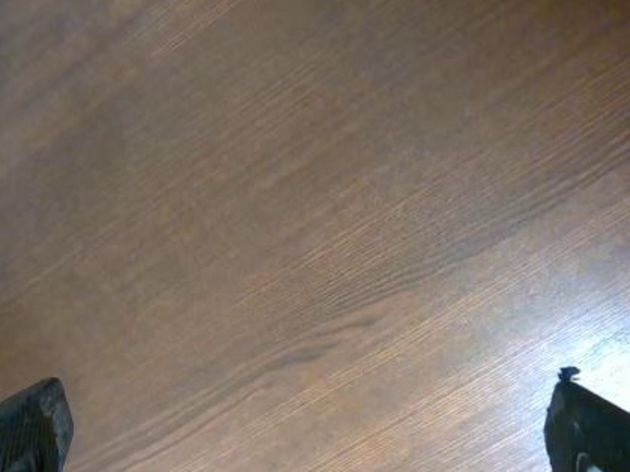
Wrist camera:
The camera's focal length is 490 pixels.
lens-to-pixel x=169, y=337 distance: 39.6 cm
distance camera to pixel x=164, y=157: 39.8 cm
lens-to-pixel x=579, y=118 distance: 36.1 cm
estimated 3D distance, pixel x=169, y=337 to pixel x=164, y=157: 14.7 cm
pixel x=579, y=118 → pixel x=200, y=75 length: 29.6 cm
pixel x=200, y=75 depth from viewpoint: 39.6 cm
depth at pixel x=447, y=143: 37.2 cm
